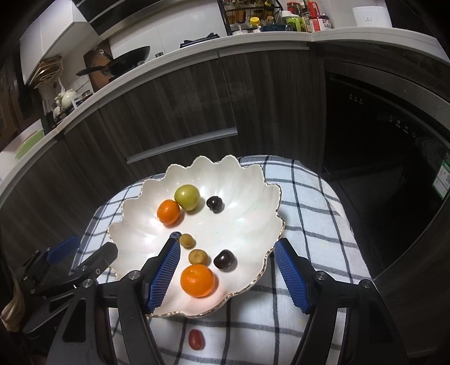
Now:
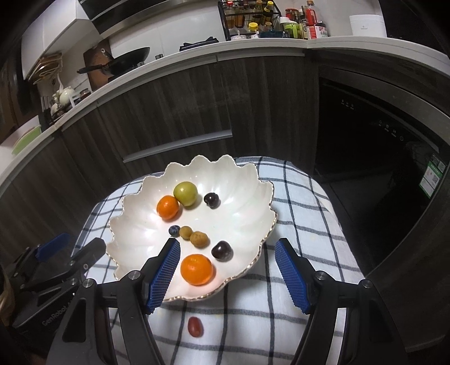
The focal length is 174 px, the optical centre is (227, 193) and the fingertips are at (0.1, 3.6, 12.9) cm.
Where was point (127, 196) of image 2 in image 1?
[127, 200]
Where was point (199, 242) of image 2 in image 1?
[200, 251]
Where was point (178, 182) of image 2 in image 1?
[179, 185]
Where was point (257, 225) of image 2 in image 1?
[262, 231]
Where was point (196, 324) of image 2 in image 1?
[197, 337]
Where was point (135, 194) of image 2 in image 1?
[135, 199]
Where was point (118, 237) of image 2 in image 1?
[117, 243]
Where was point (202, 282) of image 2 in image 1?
[203, 295]
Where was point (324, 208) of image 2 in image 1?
[335, 212]
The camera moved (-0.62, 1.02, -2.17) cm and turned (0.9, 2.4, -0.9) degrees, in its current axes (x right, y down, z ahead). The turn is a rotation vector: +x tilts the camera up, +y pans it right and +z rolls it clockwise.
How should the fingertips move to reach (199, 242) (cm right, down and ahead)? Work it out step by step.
In image 1: (200, 251)
Lens distortion: too large to triangulate
Depth by eye ≈ 25.2 cm
Right of the camera ≈ -4.2 cm
Down from the camera ≈ 7.3 cm
From the fingertips = (right, down, depth) - fingertips = (-4.2, 7.3, 25.2) - (0.1, 3.6, 12.9) = (-4.3, 3.7, 12.3) cm
Between the fingers? no
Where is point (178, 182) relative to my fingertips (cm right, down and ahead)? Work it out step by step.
In image 1: (179, 185)
Lens distortion: small
Without the rotation = (179, 185) rotated by (-0.9, -2.4, 0.9) degrees = (171, 187)
Disparity in x = 171 - 178 = -7 px, too small to triangulate
Depth by eye ≈ 35.6 cm
Right of the camera ≈ -10.3 cm
Down from the camera ≈ -2.4 cm
From the fingertips = (right, down, depth) - fingertips = (-10.3, -2.4, 35.6) - (0.1, 3.6, 12.9) = (-10.4, -6.0, 22.7) cm
Between the fingers? no
